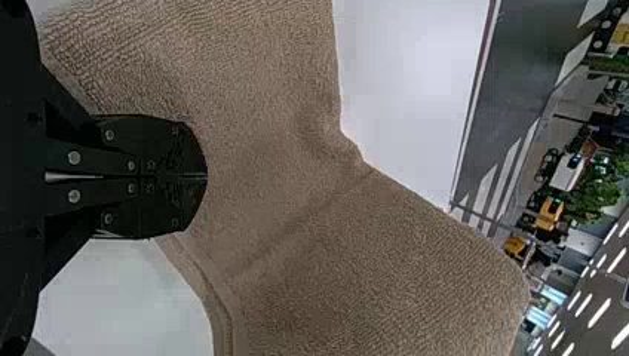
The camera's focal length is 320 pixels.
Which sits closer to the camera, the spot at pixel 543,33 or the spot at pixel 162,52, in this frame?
the spot at pixel 162,52
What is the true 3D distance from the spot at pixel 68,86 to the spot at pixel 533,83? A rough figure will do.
approx. 17 ft
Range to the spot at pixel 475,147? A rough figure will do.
approx. 11 ft
